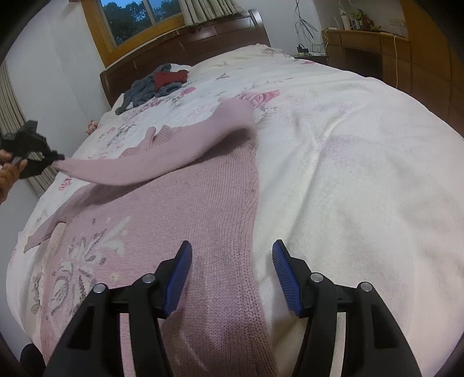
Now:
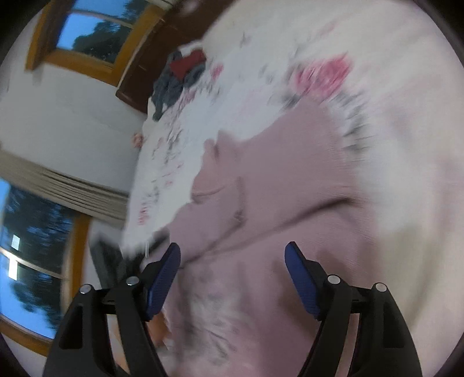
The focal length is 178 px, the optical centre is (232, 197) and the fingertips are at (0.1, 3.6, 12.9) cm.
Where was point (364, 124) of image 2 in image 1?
[268, 118]
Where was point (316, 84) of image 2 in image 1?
[249, 102]
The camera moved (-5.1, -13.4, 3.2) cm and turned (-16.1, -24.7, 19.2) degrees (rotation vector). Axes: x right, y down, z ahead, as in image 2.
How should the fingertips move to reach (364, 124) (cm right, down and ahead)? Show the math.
Same point in image 1: (268, 118)
Lens distortion: large, but it has little effect on this depth
With the camera's turn undone = (268, 118) rotated by (16.1, 24.7, -19.2) degrees = (326, -5)
Parallax in y = -5 - 124 = -129 px
Pixels from centre = -5 - 197 = -202 px
Depth = (focal length * move down - pixels from centre * move ahead) / parallax = (178 * (-13.4) - (-202) * 3.2) / (-129) = (-2385.2 - (-646.4)) / (-129) = -1738.8 / (-129) = 13.5 cm
Right of the camera: about 13.7 cm
Down from the camera: about -7.5 cm
Offset = (right, down, depth) - fingertips = (13.7, -7.5, 13.5) - (0.1, 3.6, 12.9) = (13.6, -11.1, 0.6) cm
Would closing now pinch that exact spot? no
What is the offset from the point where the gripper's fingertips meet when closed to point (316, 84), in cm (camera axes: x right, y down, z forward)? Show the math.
Same point in image 1: (249, 102)
Lens distortion: too large to triangulate
Depth: about 20.8 cm
Right of the camera: about 12.9 cm
Down from the camera: about -17.2 cm
Offset = (right, down, depth) - fingertips = (12.9, -17.2, 20.8) - (0.1, 3.6, 12.9) = (12.8, -20.8, 7.9) cm
Would closing now pinch that exact spot? no
